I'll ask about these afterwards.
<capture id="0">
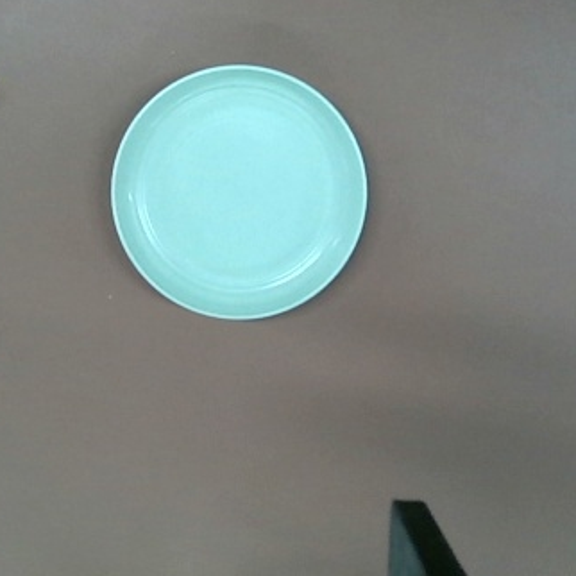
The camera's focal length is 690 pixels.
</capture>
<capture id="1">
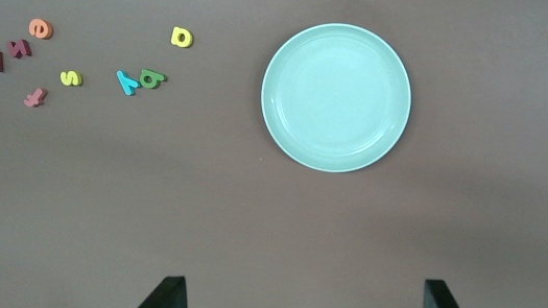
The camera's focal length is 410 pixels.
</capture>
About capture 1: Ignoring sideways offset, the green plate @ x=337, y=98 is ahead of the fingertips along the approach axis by 15.9 inches.
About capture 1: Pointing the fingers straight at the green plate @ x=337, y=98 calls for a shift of 0.7 inches to the right and 2.9 inches up.
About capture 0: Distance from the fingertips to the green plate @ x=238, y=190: 16.2 inches.
